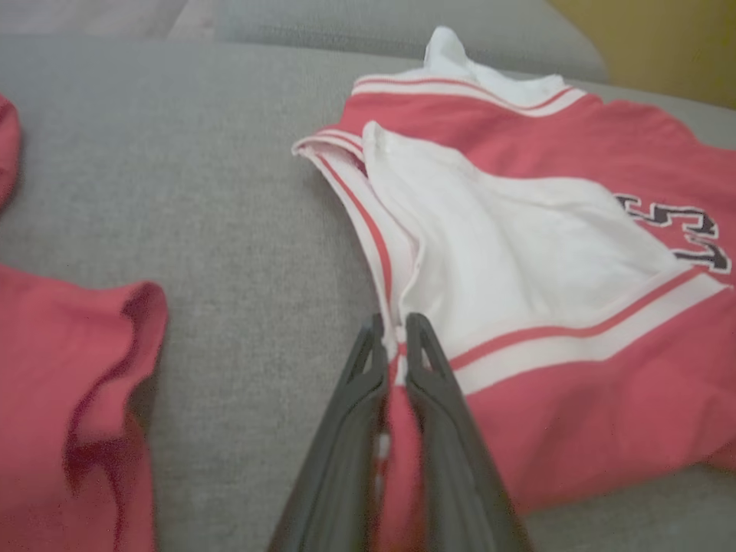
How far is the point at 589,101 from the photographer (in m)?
0.24

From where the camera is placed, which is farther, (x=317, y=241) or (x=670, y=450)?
(x=317, y=241)

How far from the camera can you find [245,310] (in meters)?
0.13

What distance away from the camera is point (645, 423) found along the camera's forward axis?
10.3cm

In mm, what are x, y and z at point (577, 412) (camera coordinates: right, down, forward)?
(58, 38, 97)

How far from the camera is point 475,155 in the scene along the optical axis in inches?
7.68

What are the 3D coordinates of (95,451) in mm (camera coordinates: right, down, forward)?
(-65, 42, 90)

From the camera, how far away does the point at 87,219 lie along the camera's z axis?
152mm

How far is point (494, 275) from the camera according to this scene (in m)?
0.12

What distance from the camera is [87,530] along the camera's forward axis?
8.3cm

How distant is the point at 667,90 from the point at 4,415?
0.75 m

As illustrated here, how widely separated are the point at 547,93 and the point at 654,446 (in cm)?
23.2

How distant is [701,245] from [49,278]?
0.883ft

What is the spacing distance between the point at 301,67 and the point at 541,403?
0.27 m

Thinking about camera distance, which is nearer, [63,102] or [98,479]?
[98,479]

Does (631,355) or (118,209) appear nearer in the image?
(631,355)

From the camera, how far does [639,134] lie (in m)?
0.23

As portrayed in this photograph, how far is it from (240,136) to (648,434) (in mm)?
213

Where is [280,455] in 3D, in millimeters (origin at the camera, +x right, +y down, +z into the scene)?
(-25, 51, 107)

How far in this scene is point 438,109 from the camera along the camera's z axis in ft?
0.69

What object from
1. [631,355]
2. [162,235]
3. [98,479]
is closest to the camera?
[98,479]

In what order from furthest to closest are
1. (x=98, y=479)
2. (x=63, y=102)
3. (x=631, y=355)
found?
(x=63, y=102), (x=631, y=355), (x=98, y=479)

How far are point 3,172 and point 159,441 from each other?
0.430 feet
